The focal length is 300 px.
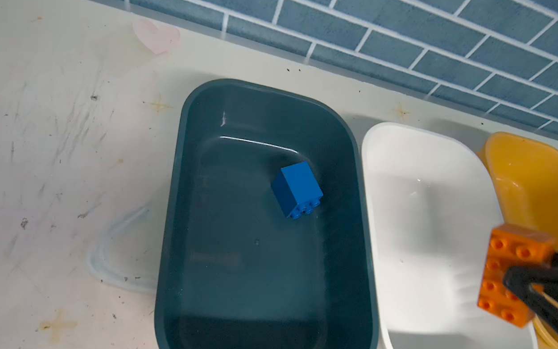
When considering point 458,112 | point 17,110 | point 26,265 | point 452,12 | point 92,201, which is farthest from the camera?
point 458,112

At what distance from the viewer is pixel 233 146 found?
330 mm

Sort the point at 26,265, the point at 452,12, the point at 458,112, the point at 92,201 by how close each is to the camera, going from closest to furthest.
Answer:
the point at 26,265
the point at 92,201
the point at 452,12
the point at 458,112

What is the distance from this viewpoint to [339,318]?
25.6cm

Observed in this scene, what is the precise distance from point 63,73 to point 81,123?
58 millimetres

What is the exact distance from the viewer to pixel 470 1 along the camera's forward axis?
16.11 inches

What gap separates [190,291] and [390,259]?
0.215 m

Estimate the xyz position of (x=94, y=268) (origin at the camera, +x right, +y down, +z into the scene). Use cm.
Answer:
(-15.3, 7.3, 23.6)

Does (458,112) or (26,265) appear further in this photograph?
(458,112)

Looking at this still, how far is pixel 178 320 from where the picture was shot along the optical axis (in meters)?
0.230

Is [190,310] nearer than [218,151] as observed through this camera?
Yes

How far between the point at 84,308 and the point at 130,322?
0.036 meters

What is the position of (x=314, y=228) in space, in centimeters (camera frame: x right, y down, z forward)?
(3.7, 5.5, 31.3)

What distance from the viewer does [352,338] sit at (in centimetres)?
23.2

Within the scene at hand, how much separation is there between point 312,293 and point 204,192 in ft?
0.457

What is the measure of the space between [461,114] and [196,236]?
1.474ft

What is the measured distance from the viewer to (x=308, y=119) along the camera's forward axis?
0.322 metres

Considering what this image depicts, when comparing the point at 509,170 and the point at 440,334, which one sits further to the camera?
the point at 509,170

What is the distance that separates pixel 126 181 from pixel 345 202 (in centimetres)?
20.8

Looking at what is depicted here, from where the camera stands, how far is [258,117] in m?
0.321

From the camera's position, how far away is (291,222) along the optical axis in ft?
1.011

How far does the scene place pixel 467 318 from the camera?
31.1cm

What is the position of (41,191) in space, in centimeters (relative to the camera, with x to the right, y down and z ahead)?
(-20.4, 1.4, 25.3)
